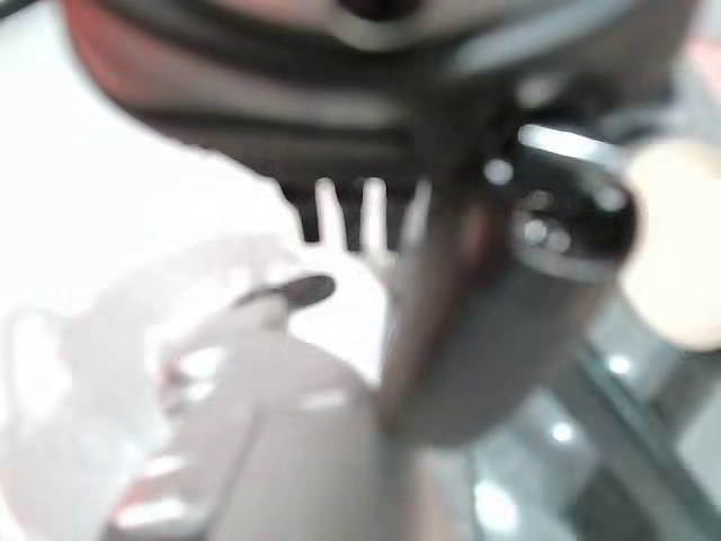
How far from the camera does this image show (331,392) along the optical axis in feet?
0.37

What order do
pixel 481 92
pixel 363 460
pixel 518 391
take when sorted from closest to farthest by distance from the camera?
1. pixel 481 92
2. pixel 518 391
3. pixel 363 460

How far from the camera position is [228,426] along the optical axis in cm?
9.0

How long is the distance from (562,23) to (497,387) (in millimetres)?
58

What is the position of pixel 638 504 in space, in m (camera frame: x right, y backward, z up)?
(0.177, -0.228, -0.149)

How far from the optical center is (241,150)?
61 millimetres

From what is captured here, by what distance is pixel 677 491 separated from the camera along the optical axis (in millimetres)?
228

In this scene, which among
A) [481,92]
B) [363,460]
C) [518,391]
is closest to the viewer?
[481,92]

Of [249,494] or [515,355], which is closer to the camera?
[515,355]

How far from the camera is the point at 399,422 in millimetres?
91

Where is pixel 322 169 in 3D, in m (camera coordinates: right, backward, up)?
(-0.011, -0.068, 0.023)

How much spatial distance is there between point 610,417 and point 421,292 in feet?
0.81

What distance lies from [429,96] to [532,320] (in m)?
0.04

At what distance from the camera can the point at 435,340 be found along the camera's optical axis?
67 millimetres

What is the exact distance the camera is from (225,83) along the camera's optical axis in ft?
0.14

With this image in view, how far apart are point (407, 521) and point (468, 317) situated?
60mm

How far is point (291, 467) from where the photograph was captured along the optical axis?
101 mm

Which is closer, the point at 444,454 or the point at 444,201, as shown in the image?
the point at 444,201

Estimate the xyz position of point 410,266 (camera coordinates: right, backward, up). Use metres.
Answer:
(0.007, -0.073, 0.004)

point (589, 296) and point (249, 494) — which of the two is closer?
point (589, 296)

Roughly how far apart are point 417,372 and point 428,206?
36 millimetres

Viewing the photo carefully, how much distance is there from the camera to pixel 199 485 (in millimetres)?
79

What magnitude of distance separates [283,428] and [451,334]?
77 millimetres
